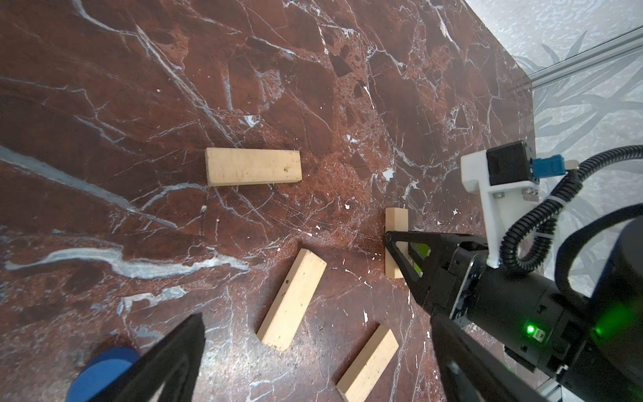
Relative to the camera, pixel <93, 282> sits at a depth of 136 millimeters.
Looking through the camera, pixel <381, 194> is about 274 millimeters away.
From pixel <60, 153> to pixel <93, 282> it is 74 millimeters.
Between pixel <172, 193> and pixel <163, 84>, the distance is 75 millimeters.
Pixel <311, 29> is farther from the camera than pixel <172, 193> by 77 millimeters.
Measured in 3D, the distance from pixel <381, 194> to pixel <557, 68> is 730 millimeters.
